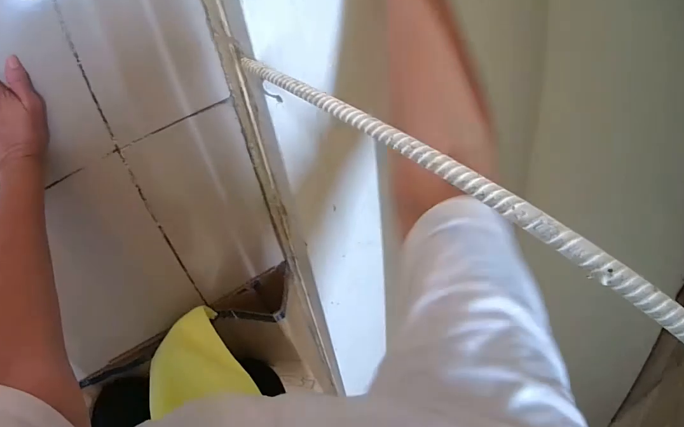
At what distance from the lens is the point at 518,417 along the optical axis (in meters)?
0.156

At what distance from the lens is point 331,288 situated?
577 mm

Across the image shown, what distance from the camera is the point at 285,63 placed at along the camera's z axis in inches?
13.38

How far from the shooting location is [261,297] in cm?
63.9

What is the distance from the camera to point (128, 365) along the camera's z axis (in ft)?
1.726

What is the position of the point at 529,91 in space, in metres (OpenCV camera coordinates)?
(0.391, -0.236, 0.710)

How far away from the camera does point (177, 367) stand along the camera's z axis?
0.460 m

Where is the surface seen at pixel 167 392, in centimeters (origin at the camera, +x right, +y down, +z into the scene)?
(-21.8, 24.1, 43.9)

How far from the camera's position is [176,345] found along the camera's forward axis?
481mm

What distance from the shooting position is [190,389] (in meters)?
0.441

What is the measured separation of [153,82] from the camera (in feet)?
1.195
